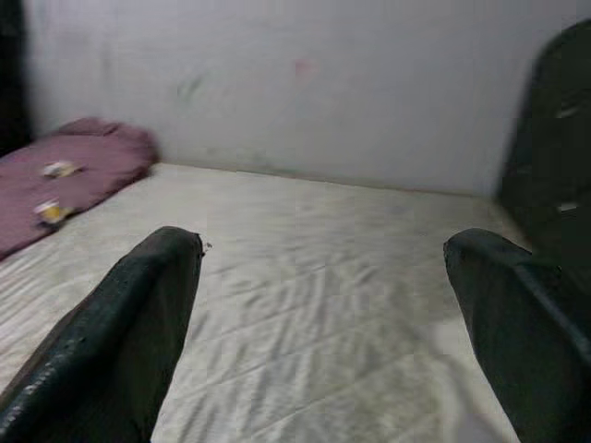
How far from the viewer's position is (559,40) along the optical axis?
0.986 m

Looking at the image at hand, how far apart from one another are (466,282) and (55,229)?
1108 millimetres

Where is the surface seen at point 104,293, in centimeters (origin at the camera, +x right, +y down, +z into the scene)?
(-3.2, 1.3, 6.5)

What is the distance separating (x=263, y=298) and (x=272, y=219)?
0.348 m

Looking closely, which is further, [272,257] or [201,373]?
[272,257]

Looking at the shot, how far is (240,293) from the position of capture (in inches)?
30.48

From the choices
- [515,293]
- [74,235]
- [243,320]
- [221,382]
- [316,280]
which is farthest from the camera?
[74,235]

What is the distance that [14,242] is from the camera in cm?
90.0

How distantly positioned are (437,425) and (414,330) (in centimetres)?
18.3

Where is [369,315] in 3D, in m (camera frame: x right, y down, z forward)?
(0.147, 0.191, 0.728)

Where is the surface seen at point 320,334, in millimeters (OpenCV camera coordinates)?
(49, 213, 679)

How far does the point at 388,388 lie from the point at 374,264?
1.102 ft

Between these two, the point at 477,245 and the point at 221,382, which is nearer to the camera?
the point at 477,245

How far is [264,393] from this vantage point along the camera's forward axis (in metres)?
0.565

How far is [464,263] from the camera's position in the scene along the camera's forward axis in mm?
94

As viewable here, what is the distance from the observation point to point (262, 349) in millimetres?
642

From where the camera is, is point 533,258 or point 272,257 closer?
point 533,258

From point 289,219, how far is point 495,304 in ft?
3.262

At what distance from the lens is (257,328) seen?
0.687 m

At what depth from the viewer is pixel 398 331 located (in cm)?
69.1

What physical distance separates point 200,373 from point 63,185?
86.6 centimetres

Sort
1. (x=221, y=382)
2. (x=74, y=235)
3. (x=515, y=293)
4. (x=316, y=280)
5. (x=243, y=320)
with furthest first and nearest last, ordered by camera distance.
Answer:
(x=74, y=235)
(x=316, y=280)
(x=243, y=320)
(x=221, y=382)
(x=515, y=293)

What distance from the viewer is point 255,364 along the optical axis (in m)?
0.614
